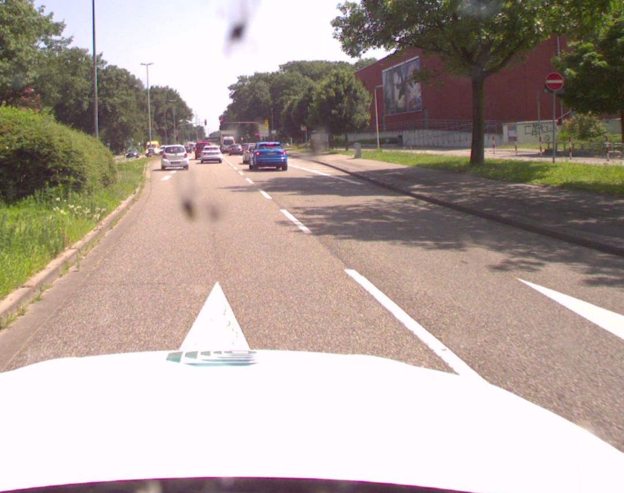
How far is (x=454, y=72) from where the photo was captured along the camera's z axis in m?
20.9

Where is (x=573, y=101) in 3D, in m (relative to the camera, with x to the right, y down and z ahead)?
(13.75, -7.95, 32.51)

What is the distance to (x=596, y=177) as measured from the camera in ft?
52.0

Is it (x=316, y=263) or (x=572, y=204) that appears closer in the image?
(x=316, y=263)

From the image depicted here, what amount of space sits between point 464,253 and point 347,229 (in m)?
2.52

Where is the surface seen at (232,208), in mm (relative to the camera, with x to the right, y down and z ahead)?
(-1905, -863, 12925)

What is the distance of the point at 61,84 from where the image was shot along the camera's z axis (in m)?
39.6

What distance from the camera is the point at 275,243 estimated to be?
8.51 m

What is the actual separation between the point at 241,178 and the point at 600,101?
1972 centimetres

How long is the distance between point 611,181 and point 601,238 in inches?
260

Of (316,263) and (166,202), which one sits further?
(166,202)

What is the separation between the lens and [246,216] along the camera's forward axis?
11.4m

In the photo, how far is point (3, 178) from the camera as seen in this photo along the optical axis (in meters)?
9.96

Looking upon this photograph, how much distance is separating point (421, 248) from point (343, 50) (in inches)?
637

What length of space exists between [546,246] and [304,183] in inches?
518

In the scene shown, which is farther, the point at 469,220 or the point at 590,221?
the point at 469,220

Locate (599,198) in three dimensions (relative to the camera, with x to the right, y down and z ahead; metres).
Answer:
(5.62, -1.07, 12.62)

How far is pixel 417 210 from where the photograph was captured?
1298 cm

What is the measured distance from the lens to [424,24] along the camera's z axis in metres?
20.0

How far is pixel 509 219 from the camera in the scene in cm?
1087

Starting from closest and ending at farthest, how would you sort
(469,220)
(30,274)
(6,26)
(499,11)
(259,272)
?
(30,274) < (259,272) < (469,220) < (499,11) < (6,26)

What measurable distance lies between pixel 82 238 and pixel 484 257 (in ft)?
18.2

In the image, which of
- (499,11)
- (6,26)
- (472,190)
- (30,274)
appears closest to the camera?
(30,274)
